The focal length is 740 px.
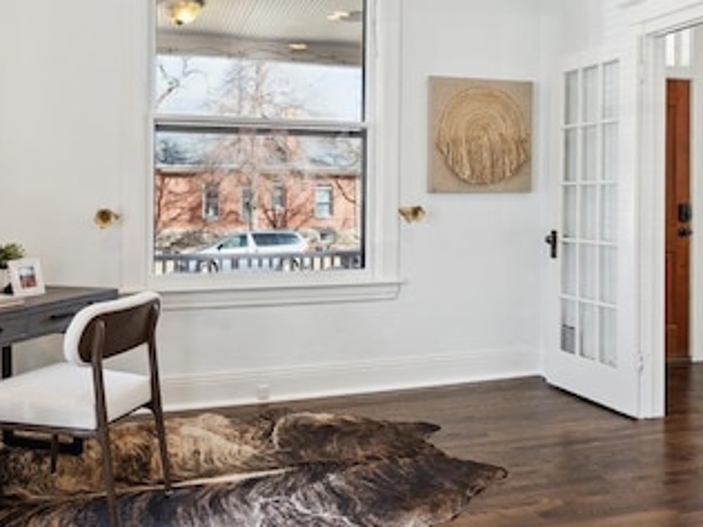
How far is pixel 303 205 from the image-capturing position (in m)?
4.31

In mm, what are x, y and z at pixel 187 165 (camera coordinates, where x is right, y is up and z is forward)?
(-911, 550, 4054)

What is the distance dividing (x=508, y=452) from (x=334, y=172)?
1825 millimetres

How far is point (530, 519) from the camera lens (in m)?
2.82

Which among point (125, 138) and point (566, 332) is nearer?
point (125, 138)

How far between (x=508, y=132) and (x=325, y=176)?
3.96ft

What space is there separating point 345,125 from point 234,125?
0.65 m

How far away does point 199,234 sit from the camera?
4.11 m

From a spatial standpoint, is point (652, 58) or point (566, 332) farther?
point (566, 332)

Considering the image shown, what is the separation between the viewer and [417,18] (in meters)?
4.32

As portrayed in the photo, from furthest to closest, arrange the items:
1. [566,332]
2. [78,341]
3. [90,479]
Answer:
1. [566,332]
2. [90,479]
3. [78,341]

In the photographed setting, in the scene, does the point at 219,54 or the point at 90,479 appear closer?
the point at 90,479

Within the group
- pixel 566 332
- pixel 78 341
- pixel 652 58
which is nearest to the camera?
pixel 78 341

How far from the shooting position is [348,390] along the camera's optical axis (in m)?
4.38

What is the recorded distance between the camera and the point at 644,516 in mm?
2847

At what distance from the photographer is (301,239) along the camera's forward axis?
14.2 feet

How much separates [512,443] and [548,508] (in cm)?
71

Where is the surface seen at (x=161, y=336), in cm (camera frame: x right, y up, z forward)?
(-103, -38, 402)

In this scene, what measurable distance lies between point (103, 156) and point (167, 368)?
1187 millimetres

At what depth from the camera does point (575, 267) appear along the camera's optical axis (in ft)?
14.6

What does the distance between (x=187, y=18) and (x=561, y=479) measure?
299cm

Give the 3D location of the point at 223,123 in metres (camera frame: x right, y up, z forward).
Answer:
(-0.72, 0.79, 4.07)

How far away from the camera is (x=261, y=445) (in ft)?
11.5
